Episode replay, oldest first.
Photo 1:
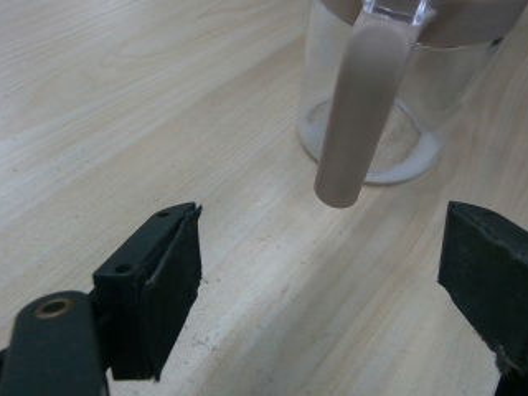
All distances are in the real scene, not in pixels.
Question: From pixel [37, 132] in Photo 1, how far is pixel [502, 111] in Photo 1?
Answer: 11 in

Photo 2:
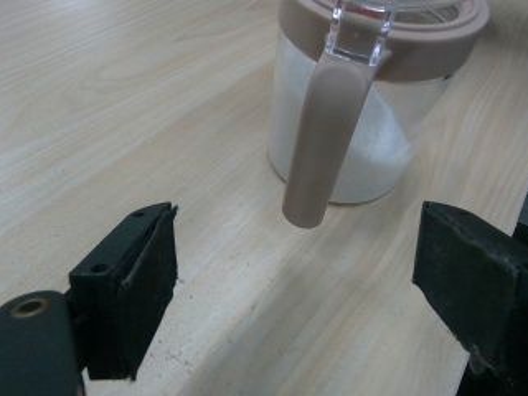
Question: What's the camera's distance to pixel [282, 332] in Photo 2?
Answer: 6 in

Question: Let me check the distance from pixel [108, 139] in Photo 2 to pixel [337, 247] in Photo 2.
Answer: 5 in

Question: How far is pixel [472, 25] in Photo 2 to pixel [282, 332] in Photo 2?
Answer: 5 in

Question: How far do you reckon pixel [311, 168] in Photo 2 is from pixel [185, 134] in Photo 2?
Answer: 4 in

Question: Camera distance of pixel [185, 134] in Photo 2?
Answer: 8 in

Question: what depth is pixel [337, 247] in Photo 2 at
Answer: 7 in

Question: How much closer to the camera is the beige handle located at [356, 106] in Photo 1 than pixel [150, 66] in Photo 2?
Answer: 6 in

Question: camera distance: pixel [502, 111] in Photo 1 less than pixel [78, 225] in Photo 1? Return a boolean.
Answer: false

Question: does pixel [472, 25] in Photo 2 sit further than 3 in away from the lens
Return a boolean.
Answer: true

